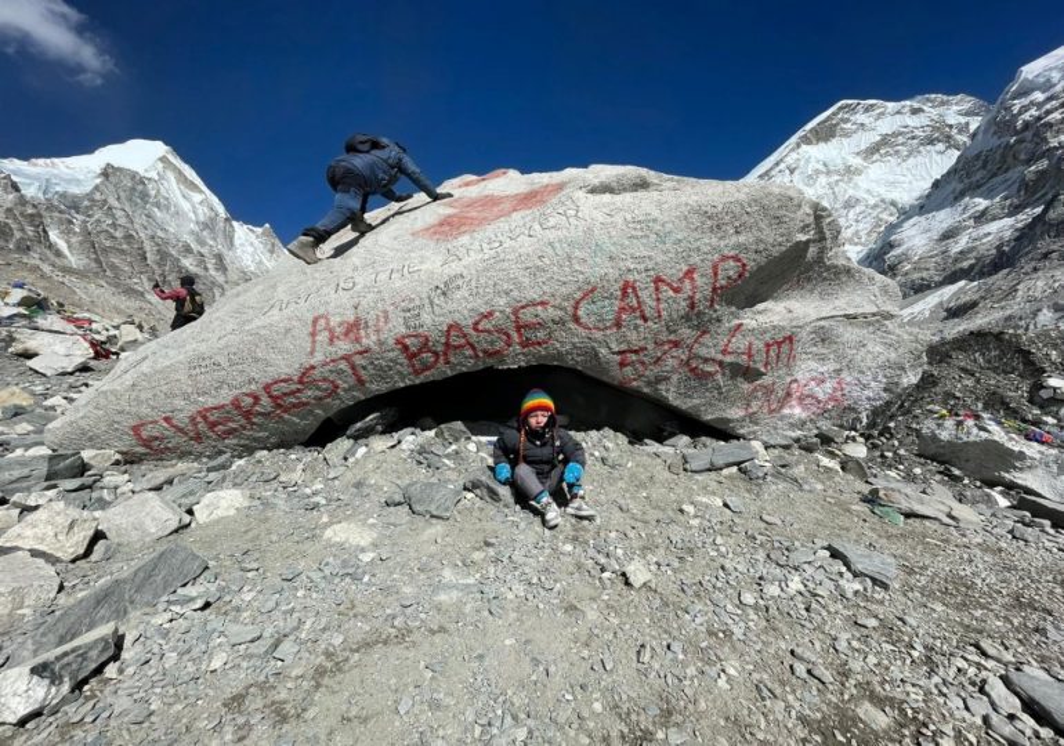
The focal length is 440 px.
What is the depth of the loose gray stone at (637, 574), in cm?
336.0
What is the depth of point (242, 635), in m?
2.816
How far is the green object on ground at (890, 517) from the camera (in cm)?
418.4
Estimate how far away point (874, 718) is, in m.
2.398
